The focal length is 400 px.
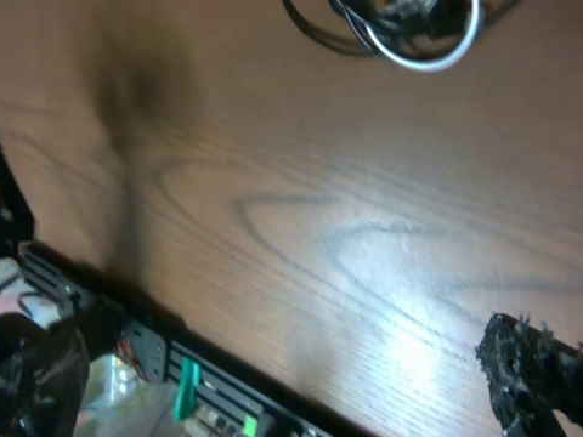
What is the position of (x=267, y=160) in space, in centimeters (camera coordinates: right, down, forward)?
(-2.2, -5.1, 35.0)

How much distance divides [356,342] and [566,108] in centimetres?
22.9

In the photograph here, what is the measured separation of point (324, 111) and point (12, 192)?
24.3 centimetres

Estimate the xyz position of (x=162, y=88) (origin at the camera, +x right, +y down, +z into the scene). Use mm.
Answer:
(-131, -132, 391)

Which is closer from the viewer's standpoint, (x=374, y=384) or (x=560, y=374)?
(x=560, y=374)

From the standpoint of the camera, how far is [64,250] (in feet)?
1.750

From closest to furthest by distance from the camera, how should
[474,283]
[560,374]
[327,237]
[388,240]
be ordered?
[560,374]
[474,283]
[388,240]
[327,237]

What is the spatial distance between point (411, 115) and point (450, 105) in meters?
0.026

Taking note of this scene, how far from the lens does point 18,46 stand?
494mm

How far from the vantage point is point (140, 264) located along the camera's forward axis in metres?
0.461

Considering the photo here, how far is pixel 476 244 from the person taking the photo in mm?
283

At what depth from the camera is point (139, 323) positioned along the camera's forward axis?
44.3 cm

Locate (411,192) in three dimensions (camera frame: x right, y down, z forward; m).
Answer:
(0.089, -0.019, 0.298)

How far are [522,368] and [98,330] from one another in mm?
457

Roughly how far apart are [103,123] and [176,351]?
272 mm

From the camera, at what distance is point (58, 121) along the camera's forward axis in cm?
48.3

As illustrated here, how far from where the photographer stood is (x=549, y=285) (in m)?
0.267

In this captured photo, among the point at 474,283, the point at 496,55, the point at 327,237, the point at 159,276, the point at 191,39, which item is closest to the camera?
the point at 496,55

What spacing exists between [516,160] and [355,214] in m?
0.118

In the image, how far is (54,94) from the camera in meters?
0.477

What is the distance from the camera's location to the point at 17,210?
279 millimetres

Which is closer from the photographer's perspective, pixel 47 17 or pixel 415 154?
pixel 415 154

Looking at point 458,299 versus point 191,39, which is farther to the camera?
point 191,39
